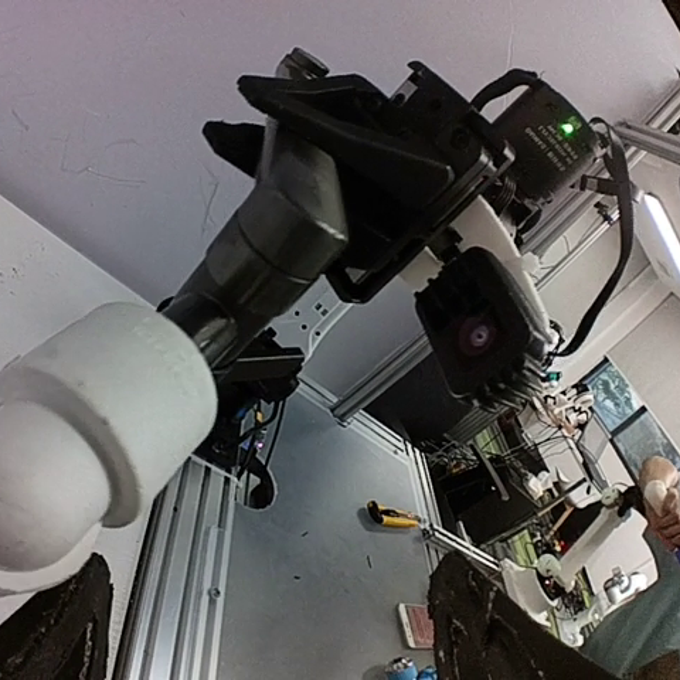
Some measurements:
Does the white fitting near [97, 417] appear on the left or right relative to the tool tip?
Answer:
Left.
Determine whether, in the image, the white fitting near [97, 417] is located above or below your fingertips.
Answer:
Above.
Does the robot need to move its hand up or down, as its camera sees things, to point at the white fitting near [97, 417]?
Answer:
Up.
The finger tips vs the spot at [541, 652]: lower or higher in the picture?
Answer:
Higher.
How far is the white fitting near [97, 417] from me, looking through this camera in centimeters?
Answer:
7 cm.
